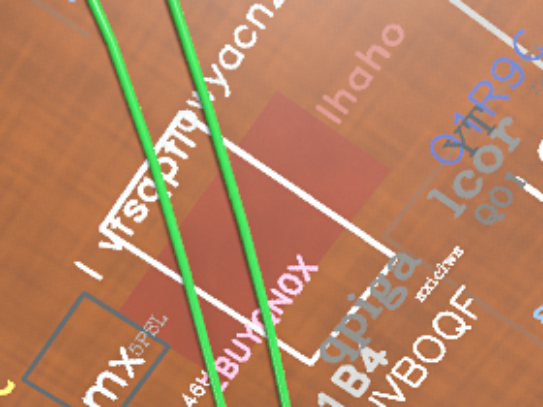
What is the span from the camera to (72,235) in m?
0.224

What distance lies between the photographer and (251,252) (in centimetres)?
23.3

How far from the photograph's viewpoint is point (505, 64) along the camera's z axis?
0.234 meters

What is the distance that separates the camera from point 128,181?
8.75 inches

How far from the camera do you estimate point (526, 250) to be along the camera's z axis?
25.4cm

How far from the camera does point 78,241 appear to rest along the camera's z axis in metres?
0.225
